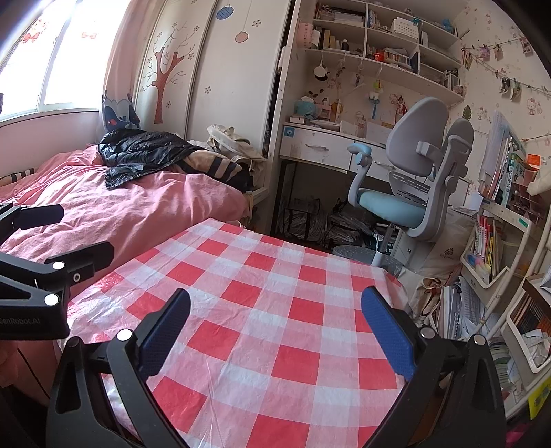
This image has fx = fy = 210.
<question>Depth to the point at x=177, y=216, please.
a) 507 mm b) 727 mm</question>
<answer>a</answer>
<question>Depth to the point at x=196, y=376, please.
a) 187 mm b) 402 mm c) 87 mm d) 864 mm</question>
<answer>a</answer>
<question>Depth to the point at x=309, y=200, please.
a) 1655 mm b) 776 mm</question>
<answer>a</answer>
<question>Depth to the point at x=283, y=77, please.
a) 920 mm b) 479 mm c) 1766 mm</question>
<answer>a</answer>
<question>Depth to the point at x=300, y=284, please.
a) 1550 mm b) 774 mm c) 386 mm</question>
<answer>c</answer>
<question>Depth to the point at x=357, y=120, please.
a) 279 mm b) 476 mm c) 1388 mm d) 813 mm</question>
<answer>c</answer>
